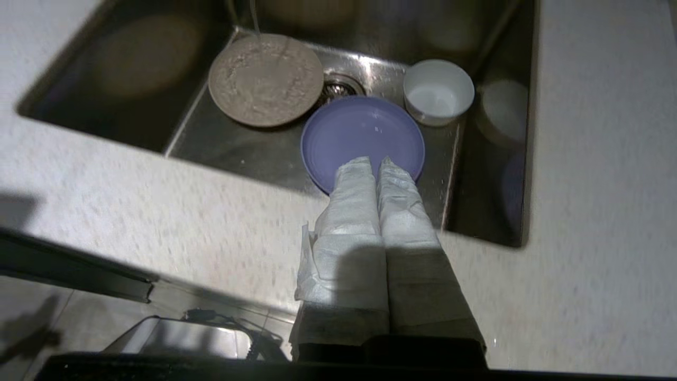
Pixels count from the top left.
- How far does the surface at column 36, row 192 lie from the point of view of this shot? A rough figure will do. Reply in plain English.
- The surface at column 36, row 192 lies at roughly 0.29 m from the camera.
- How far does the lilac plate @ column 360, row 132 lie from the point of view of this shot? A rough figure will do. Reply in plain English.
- The lilac plate @ column 360, row 132 lies at roughly 0.56 m from the camera.
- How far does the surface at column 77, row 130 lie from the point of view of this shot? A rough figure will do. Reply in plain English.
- The surface at column 77, row 130 lies at roughly 0.39 m from the camera.
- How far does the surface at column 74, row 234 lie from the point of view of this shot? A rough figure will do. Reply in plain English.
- The surface at column 74, row 234 lies at roughly 0.28 m from the camera.
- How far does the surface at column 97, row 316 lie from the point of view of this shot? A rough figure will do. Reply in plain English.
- The surface at column 97, row 316 lies at roughly 1.02 m from the camera.
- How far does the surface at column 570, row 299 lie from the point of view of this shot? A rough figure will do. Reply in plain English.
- The surface at column 570, row 299 lies at roughly 0.26 m from the camera.
